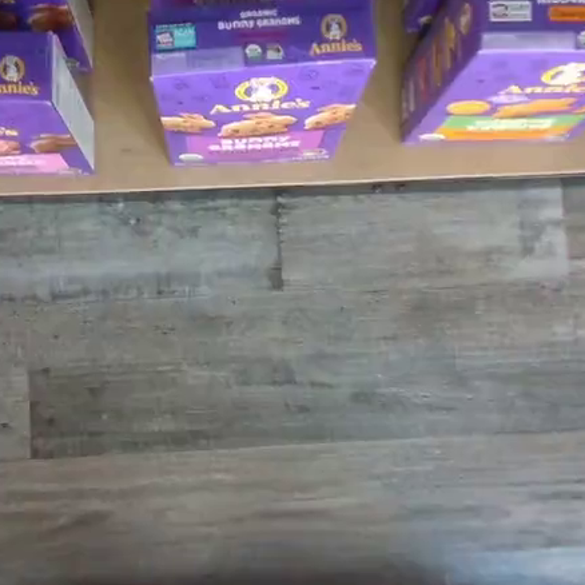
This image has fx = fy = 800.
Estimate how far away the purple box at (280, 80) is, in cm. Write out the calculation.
Physical span: about 13.6 cm
Edge pixels: (156, 89), (370, 74)
Span in the image = sqrt((370 - 156)^2 + (89 - 74)^2) = 215 px
Depth = focal length * physical span / span in the image = 800 * 13.6 / 215 = 50.6 cm
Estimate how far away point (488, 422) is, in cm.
73.3
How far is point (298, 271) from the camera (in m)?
0.75
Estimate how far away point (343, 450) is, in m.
0.73
